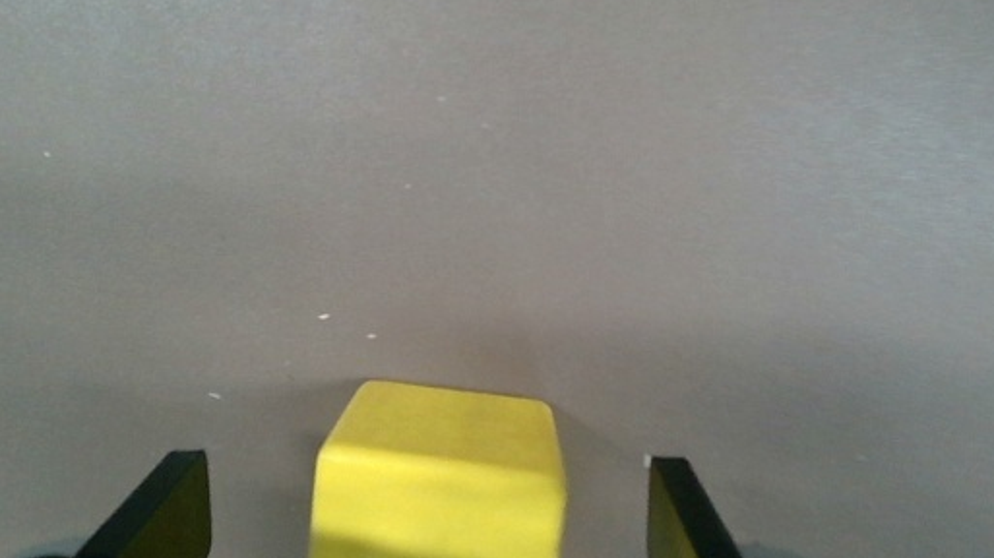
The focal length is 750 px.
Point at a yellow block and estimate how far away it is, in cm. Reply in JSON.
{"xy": [438, 527], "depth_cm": 14.3}
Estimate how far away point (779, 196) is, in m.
0.19
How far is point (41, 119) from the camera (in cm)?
18.9
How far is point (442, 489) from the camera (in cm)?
14.3
